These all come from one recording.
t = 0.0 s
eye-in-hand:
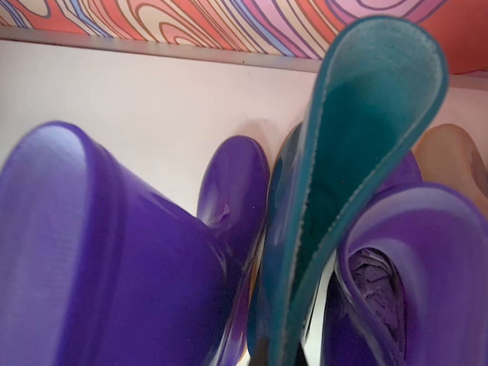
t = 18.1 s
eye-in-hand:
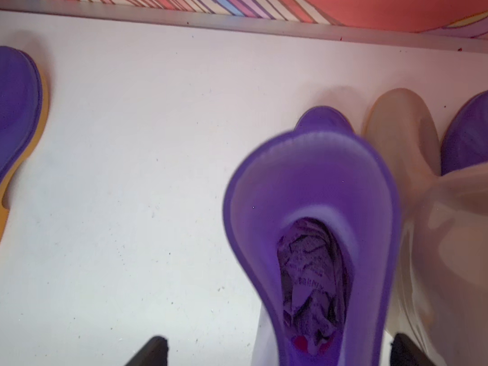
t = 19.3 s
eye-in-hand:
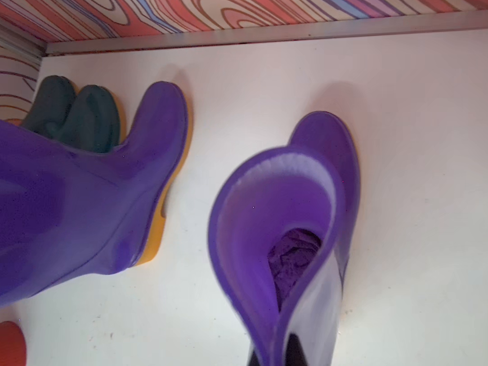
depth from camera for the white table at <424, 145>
It's 30.3 cm away.
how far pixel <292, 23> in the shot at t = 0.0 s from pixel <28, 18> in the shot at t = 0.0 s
The distance is about 41.9 cm.
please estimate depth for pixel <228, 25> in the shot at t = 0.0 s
It's roughly 43.3 cm from the lens.
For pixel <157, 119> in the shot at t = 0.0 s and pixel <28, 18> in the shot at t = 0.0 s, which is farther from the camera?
Looks like pixel <28, 18> in the shot at t = 0.0 s.
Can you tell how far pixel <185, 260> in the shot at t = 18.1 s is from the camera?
Its depth is about 35.9 cm.
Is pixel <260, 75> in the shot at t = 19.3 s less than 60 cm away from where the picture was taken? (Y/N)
Y
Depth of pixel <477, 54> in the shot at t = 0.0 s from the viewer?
36.6 cm, roughly.
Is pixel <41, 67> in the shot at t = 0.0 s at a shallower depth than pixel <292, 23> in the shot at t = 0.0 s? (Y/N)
N
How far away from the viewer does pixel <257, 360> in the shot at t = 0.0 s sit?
That's 8.1 cm.
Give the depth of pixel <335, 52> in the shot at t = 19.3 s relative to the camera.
Close to 36.5 cm.
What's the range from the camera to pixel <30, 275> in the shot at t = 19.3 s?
31.1 cm, roughly.
